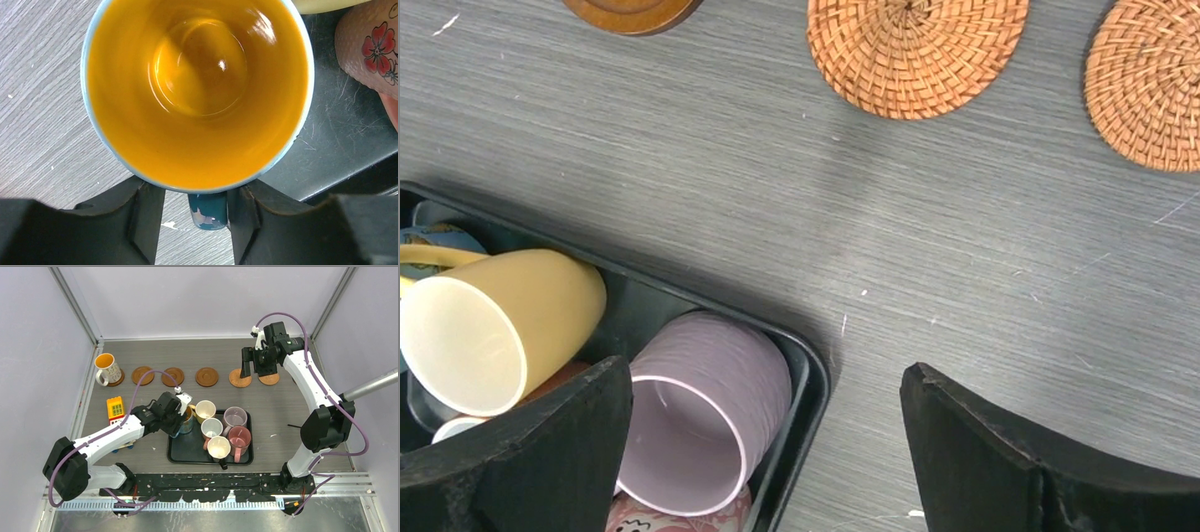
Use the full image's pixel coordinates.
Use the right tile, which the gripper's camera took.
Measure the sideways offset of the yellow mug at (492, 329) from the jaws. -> 14 cm to the left.
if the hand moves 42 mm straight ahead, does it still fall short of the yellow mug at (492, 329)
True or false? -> True.
